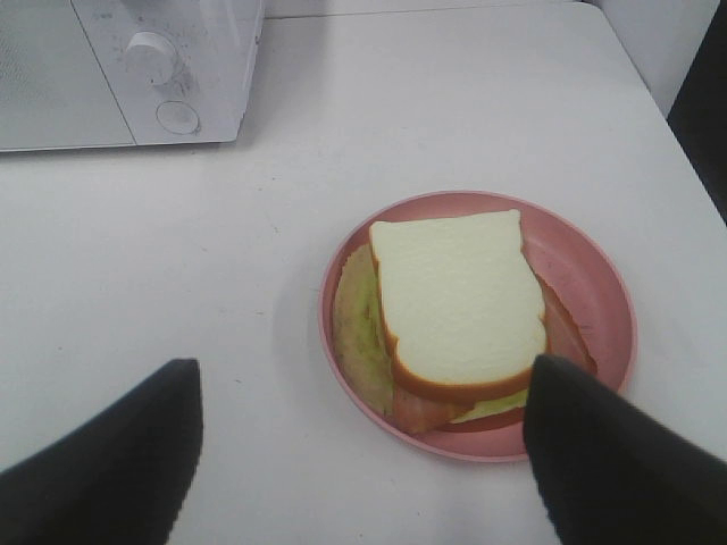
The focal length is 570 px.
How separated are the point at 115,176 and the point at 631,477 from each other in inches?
20.74

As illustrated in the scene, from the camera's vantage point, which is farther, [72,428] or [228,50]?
[228,50]

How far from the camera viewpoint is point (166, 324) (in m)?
0.421

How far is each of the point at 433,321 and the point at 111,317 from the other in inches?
9.61

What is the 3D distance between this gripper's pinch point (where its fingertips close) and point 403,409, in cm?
23.4

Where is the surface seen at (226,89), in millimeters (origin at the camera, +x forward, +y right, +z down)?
(483, -116, -137)

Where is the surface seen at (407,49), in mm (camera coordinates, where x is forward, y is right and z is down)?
(641, 49, -226)

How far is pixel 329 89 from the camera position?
59.7cm

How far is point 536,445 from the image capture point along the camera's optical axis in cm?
11.5

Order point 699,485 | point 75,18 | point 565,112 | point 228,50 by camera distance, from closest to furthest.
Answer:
point 699,485 → point 75,18 → point 228,50 → point 565,112

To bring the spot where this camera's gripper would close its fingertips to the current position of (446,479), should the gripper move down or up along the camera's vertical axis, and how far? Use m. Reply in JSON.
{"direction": "down", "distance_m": 0.107}

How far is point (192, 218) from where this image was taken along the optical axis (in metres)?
0.487

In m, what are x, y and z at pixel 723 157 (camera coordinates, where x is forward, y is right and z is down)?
(0.563, 0.353, -0.092)

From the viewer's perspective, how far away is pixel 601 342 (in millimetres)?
389

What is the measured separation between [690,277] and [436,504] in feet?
0.855

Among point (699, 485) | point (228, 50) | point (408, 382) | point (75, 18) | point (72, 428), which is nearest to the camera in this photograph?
point (699, 485)

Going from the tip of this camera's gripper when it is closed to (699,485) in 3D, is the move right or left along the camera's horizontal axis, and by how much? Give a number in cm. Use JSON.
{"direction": "right", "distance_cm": 4.2}

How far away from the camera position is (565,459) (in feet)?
0.336

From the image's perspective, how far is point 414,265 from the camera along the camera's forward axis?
0.378m

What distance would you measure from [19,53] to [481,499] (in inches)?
18.37

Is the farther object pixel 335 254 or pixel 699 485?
pixel 335 254

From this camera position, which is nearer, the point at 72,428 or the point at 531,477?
the point at 531,477

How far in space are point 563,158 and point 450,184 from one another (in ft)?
0.361

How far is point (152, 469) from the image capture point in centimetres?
9.4

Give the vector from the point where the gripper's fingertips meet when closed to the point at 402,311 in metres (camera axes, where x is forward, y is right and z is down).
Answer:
(0.235, 0.024, 0.007)

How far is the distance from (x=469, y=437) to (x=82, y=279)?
318 millimetres

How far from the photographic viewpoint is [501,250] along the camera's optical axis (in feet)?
1.254
